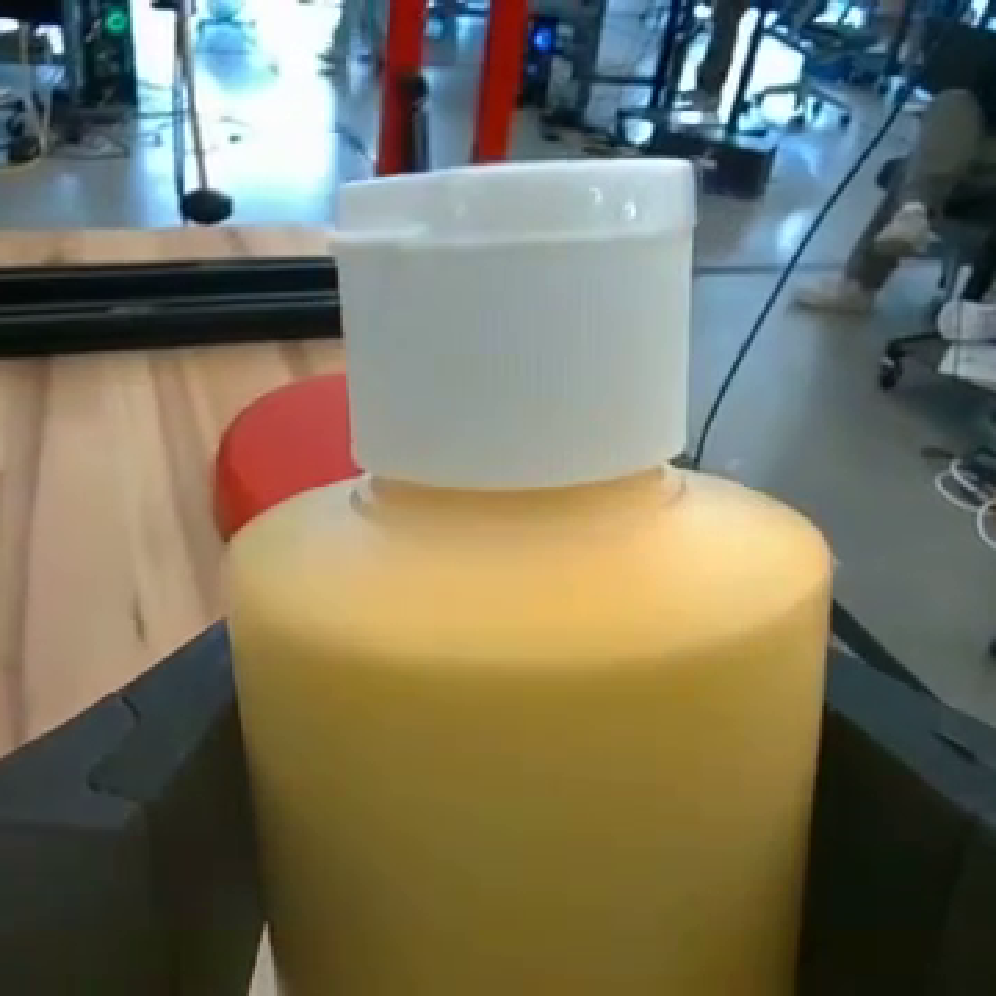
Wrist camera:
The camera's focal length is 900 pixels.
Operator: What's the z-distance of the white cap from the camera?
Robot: about 2.6 inches
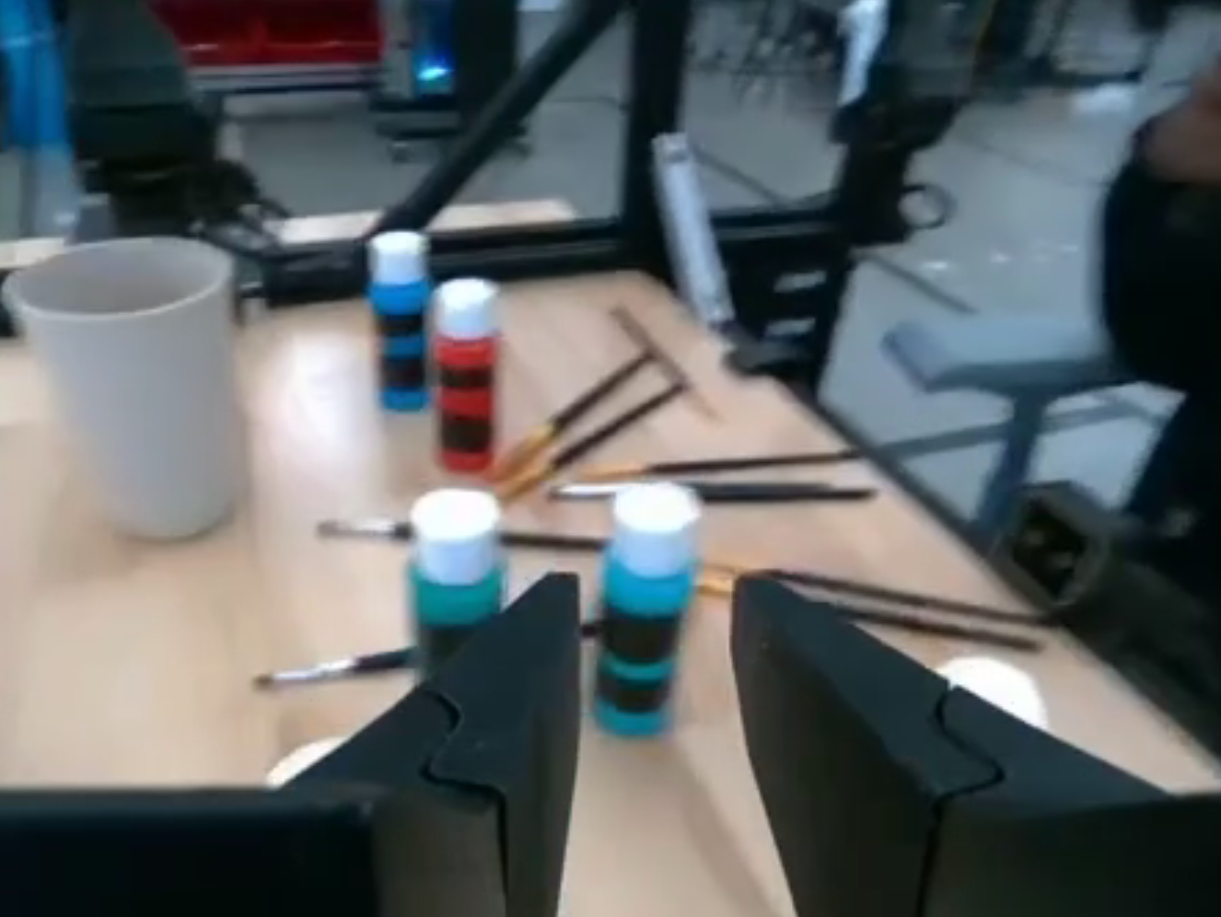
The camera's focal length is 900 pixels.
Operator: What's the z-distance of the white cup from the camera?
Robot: about 14.0 inches
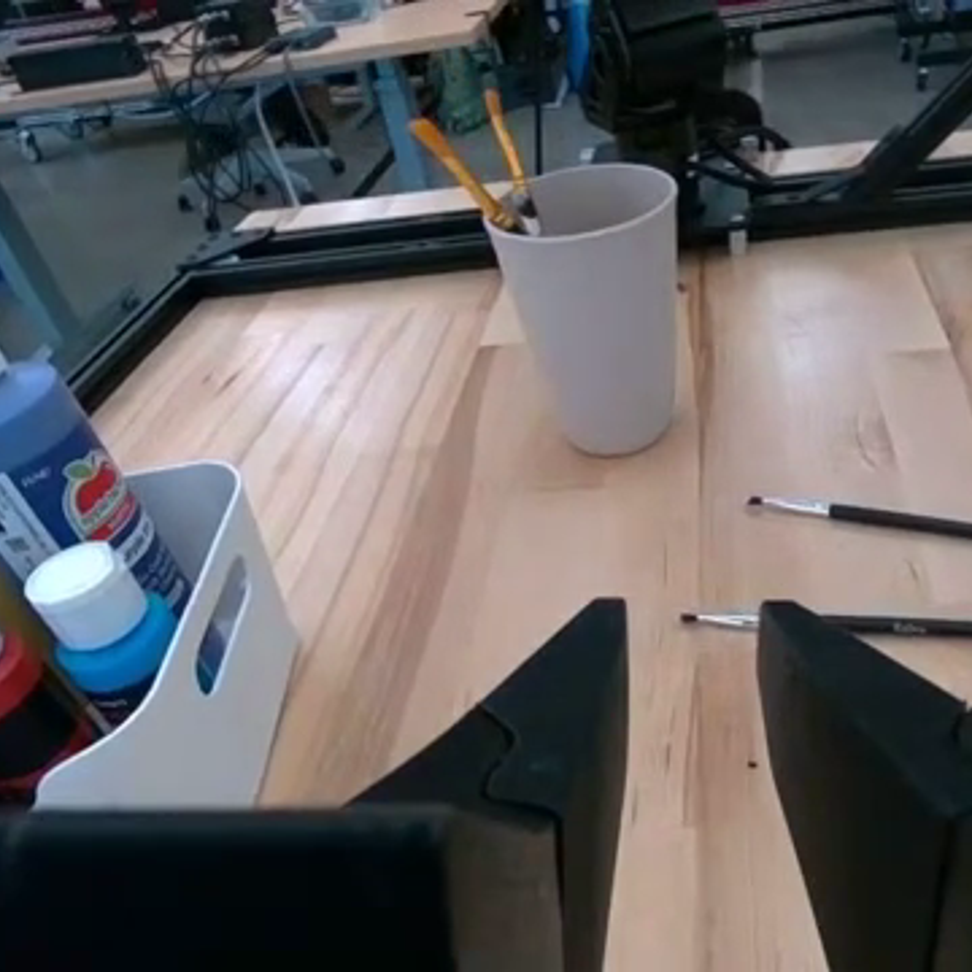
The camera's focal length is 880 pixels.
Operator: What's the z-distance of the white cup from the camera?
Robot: about 14.4 inches
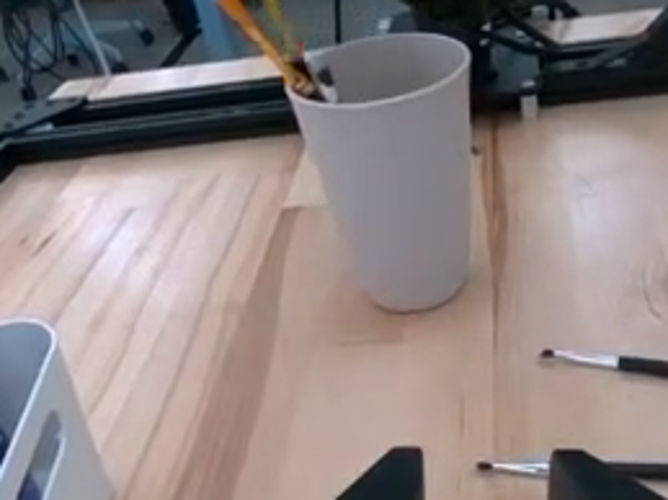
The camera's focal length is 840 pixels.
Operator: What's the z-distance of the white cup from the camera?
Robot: about 14.5 inches
